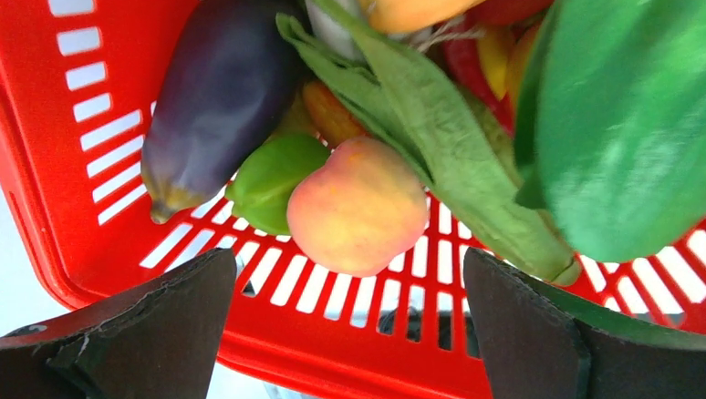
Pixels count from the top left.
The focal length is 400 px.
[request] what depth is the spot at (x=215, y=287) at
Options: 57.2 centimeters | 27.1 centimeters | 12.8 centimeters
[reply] 12.8 centimeters
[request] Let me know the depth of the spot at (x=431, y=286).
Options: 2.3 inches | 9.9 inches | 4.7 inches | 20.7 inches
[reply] 9.9 inches
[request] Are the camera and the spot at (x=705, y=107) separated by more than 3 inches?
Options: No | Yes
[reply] Yes
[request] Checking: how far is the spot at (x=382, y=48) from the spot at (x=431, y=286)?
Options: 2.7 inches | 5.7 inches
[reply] 5.7 inches
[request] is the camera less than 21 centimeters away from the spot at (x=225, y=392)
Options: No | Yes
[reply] No
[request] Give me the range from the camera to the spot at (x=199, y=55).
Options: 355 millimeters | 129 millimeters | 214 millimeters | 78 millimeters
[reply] 214 millimeters
